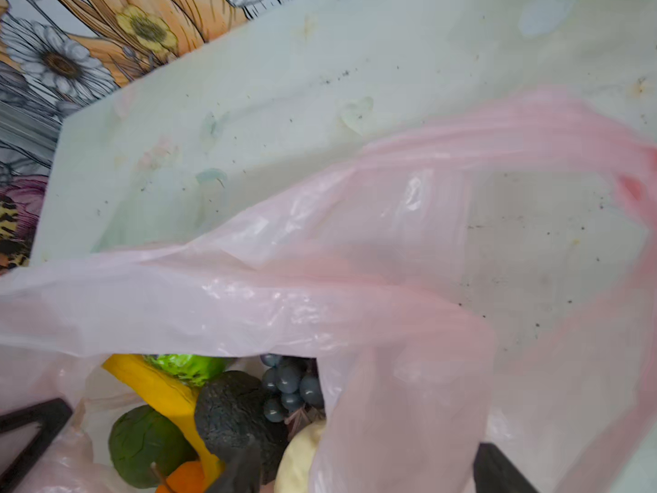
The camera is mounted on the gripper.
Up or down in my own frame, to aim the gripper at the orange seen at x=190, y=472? Go down.
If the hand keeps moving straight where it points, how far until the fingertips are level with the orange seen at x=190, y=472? Estimated 8.9 centimeters.
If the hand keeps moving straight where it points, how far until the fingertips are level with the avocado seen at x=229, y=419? Estimated 8.7 centimeters.
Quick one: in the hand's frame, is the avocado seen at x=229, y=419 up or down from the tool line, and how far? Move the gripper 8.1 centimeters down.
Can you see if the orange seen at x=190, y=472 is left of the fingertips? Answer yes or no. Yes.
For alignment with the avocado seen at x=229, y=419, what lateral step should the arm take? 9.2 centimeters to the left.
